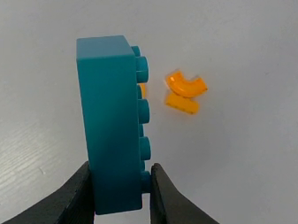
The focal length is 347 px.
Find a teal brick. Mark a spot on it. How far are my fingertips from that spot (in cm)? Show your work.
Where the fingertips would meet: pixel (122, 169), depth ~ 14.9 cm
Teal brick: pixel (112, 121), depth ~ 12.1 cm
Ahead = object depth - fingertip depth = 12.1 - 14.9 = -2.8 cm
Right of the fingertips ~ -0.2 cm
Down from the fingertips ~ -2.0 cm
Total distance = sqrt(ahead**2 + right**2 + down**2) = sqrt((-2.8)**2 + (-0.2)**2 + (-2.0)**2) = 3.4 cm
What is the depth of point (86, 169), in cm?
13.2
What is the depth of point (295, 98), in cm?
37.8
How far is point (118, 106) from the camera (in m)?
0.119
